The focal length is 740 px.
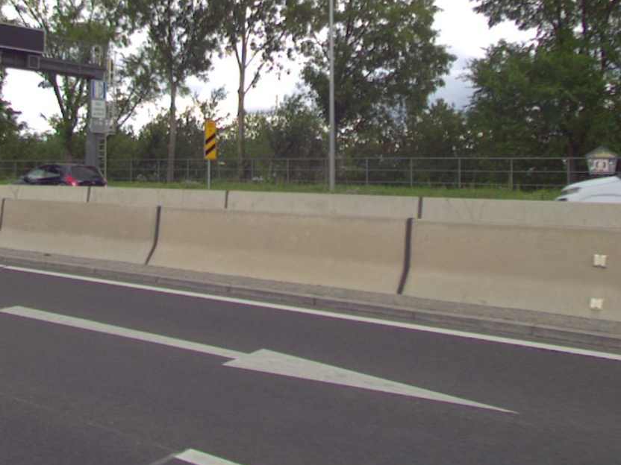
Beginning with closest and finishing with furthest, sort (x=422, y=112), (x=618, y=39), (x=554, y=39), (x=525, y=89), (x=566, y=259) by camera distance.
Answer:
(x=566, y=259) → (x=525, y=89) → (x=618, y=39) → (x=554, y=39) → (x=422, y=112)

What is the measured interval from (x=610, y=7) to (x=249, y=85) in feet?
56.0

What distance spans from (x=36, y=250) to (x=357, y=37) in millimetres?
24605

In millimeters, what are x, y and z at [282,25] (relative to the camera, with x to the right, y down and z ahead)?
(-1343, -9611, 34904)

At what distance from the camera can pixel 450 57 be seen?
34796mm

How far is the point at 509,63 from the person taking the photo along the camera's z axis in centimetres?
3004

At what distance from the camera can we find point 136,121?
158 ft

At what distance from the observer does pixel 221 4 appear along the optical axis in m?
35.4

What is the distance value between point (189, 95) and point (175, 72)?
8661mm

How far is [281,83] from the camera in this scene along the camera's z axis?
3732 centimetres

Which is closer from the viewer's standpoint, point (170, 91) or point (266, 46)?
point (266, 46)

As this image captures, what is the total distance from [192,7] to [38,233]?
101 ft

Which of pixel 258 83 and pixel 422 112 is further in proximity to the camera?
pixel 258 83

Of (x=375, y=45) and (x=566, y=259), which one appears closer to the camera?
(x=566, y=259)

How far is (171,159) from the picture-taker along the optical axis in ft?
151

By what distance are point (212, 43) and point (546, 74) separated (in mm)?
18567

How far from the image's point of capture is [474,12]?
29959 millimetres

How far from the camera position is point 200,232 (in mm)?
8988

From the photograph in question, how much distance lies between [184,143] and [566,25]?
81.4ft

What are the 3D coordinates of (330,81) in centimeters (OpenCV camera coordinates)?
(87, -654, 3293)

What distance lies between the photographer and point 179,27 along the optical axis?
39.4m

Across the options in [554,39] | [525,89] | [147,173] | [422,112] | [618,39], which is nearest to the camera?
[525,89]

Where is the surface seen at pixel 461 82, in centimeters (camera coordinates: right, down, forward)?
(563, -551, 2822)
